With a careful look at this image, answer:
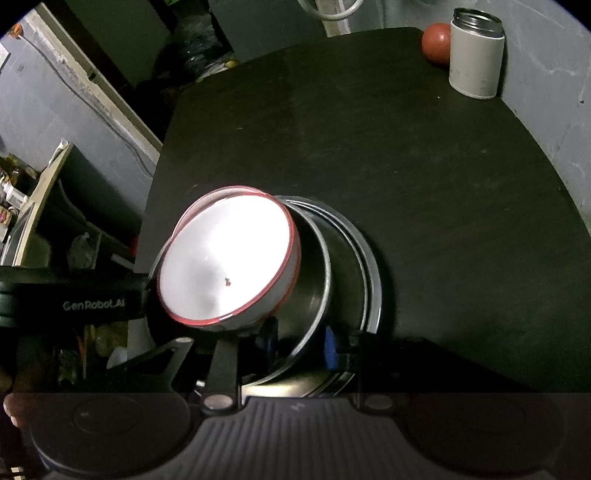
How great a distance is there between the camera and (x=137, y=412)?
46 mm

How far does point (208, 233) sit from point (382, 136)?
207mm

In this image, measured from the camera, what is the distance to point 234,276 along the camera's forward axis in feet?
0.481

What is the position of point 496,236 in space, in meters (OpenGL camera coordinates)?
(0.163, 0.017, -0.187)

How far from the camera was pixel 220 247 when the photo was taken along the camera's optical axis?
6.10 inches

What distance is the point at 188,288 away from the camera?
5.80 inches

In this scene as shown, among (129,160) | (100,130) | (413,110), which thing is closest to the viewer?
(413,110)

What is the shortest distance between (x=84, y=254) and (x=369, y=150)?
1.171 m

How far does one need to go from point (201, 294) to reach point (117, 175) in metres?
1.064

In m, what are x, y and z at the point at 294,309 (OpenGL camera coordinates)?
(-0.004, -0.028, -0.145)

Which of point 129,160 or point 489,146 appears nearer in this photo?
point 489,146

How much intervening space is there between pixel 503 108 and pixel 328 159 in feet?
0.793

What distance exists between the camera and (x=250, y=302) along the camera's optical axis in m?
0.119

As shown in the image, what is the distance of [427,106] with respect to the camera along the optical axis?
0.868 ft

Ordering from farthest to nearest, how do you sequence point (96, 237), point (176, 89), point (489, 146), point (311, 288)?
1. point (176, 89)
2. point (96, 237)
3. point (489, 146)
4. point (311, 288)

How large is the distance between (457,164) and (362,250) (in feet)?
0.498

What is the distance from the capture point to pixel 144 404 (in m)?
0.050

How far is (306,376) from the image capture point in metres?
0.150

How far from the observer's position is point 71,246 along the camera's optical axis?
872mm

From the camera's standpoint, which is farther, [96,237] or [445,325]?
[96,237]

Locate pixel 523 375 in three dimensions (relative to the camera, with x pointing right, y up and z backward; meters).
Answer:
(0.164, -0.087, -0.139)

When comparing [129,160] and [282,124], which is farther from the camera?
[129,160]

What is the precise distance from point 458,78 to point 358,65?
0.153 meters
